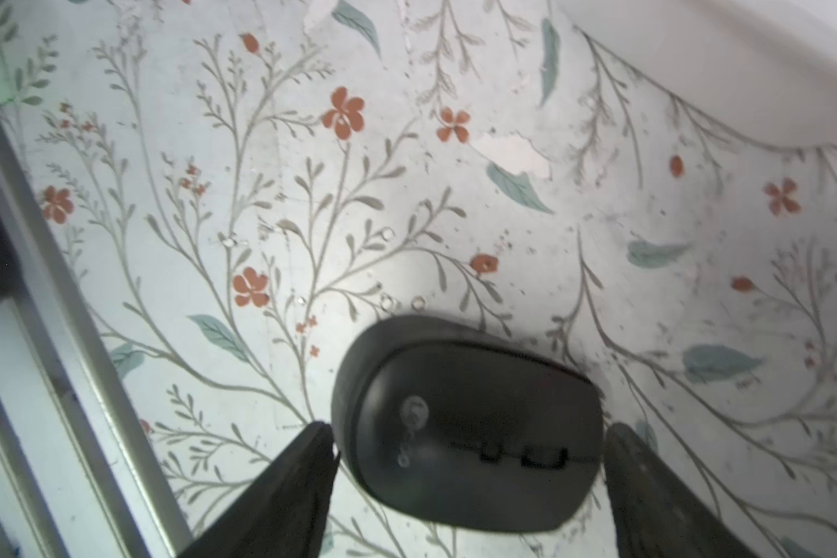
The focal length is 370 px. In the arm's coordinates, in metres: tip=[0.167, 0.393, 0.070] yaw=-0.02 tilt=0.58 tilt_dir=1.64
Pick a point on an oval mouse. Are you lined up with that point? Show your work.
Oval mouse: at (460, 388)
Going straight down, the gripper lands at: (474, 416)
Offset right in the picture ≈ -0.004 m
Offset up in the picture ≈ 0.008 m
Picture right, in the arm's axes = (cos(yaw), sin(yaw)) = (cos(-0.02), sin(-0.02)) = (1.000, -0.020)
Picture up, in the arm's axes = (-sin(yaw), cos(yaw)) = (0.020, 1.000)
Move = offset right * picture right + offset up * picture up = -0.004 * (1.000, -0.020) + 0.008 * (0.020, 1.000) = (-0.004, 0.008) m
New position = tip + move = (0.167, 0.393) + (-0.004, 0.008) = (0.163, 0.401) m
Distance to move = sqrt((-0.004)^2 + 0.008^2) = 0.009 m
Lined up (within 0.02 m)? 0.009 < 0.02, so yes
